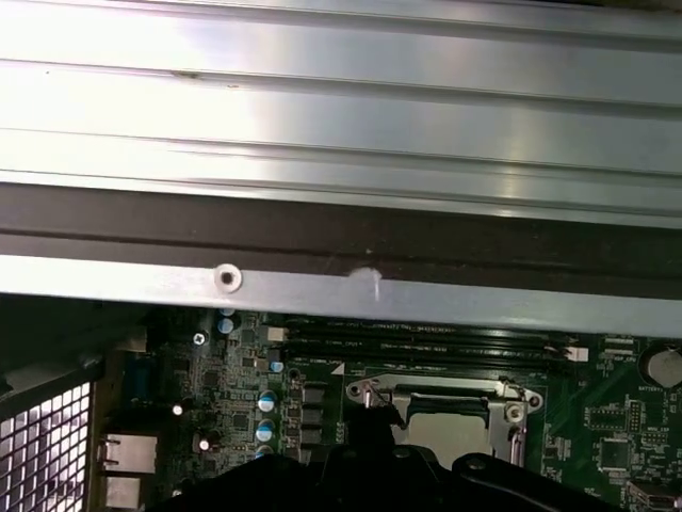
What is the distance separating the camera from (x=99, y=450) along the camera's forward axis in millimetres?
186

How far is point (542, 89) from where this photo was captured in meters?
0.246

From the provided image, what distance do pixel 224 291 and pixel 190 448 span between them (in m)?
0.182

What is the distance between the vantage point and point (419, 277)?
0.071 meters

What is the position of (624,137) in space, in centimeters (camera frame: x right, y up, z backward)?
(16.8, 7.3, -24.6)

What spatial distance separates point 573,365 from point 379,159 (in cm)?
14.9

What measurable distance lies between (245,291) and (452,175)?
20.0cm

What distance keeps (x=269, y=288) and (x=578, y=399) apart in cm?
21.4

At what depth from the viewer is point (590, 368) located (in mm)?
220

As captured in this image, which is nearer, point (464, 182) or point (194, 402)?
point (194, 402)

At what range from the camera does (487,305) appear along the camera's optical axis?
7.1 cm

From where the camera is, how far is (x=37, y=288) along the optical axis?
0.231ft

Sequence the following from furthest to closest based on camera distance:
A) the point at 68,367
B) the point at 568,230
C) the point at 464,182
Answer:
the point at 464,182 → the point at 68,367 → the point at 568,230

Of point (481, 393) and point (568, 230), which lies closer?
point (568, 230)

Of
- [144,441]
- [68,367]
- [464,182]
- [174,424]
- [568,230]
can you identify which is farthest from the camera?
[464,182]

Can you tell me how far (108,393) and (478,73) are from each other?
26.0cm

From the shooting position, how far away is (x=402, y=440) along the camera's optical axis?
20.9 centimetres

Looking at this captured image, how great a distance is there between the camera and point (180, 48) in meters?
0.246

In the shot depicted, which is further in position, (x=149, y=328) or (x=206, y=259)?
(x=149, y=328)

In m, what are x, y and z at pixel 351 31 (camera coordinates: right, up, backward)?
(0.006, 0.135, -0.246)

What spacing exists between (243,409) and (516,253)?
0.185m

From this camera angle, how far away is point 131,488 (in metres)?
0.189

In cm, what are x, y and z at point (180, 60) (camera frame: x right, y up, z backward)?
(-9.4, 11.8, -24.6)
